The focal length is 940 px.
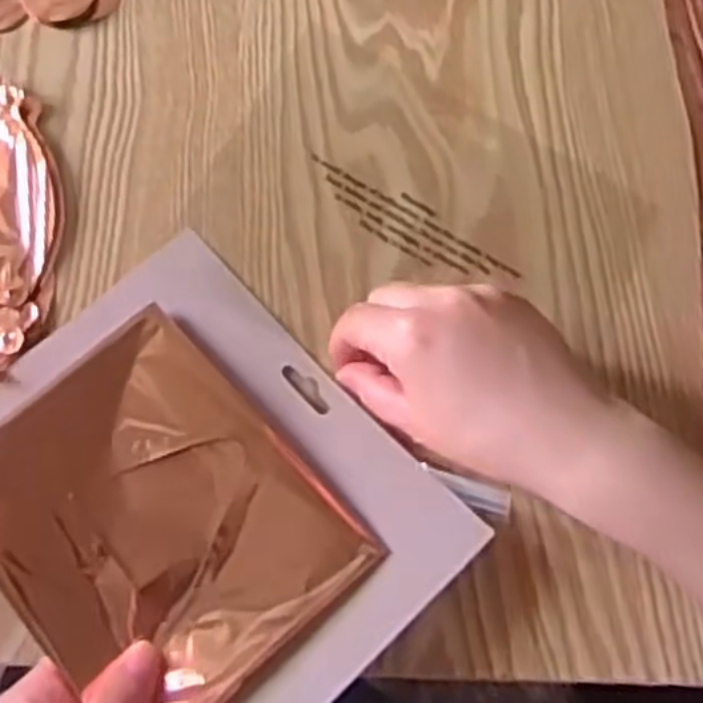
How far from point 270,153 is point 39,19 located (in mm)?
148

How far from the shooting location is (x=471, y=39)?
507mm

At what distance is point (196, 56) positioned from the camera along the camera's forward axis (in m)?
0.481

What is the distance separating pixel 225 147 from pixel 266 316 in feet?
0.299

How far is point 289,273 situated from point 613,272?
158 millimetres

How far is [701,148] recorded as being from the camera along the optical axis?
0.511 m

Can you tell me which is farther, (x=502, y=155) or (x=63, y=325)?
(x=502, y=155)

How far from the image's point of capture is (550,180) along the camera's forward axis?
495 millimetres

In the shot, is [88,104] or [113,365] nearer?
[113,365]

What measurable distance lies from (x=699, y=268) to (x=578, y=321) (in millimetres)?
68

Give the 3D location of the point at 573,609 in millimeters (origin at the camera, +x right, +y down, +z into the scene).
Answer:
(90, 104, 454)

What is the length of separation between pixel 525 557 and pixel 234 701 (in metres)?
0.142

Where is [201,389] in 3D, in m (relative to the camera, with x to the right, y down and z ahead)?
(-0.068, 0.016, 0.430)

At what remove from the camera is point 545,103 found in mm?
504

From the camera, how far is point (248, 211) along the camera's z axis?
1.536 ft

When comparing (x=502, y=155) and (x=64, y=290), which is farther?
(x=502, y=155)

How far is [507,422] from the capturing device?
38.1cm

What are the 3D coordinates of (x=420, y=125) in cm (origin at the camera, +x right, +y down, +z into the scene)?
(3.5, -11.8, 49.1)

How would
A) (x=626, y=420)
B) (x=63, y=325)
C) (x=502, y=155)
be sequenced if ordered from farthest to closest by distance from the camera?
(x=502, y=155) → (x=63, y=325) → (x=626, y=420)

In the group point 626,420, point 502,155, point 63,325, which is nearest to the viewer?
point 626,420

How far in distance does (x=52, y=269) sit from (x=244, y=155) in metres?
0.113

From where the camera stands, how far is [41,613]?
39.3 centimetres

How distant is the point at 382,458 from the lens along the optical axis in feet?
1.455
